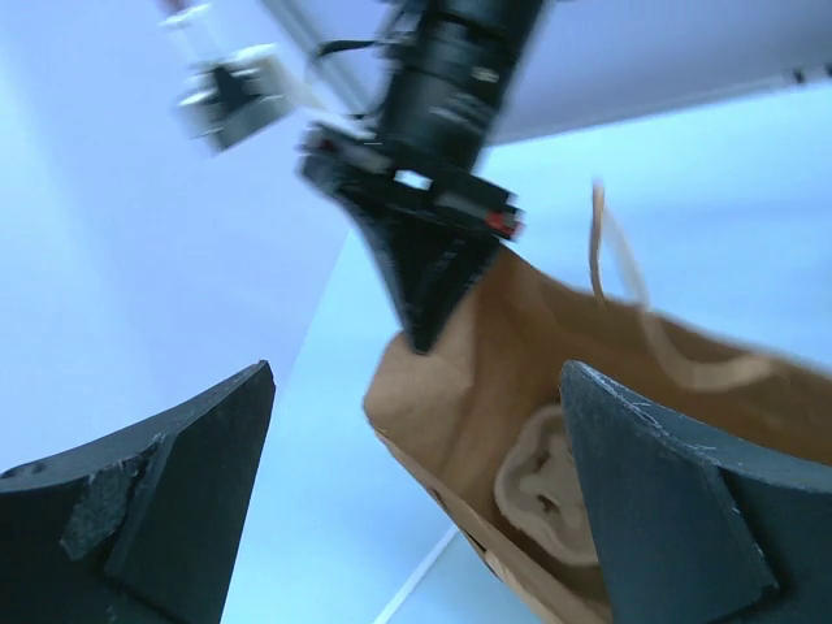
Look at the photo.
The side-to-side move that centers the gripper on the bag at (520, 338) is 6.6 cm right.
The gripper's remaining advance to be level with the bag at (520, 338) is 10.6 cm.
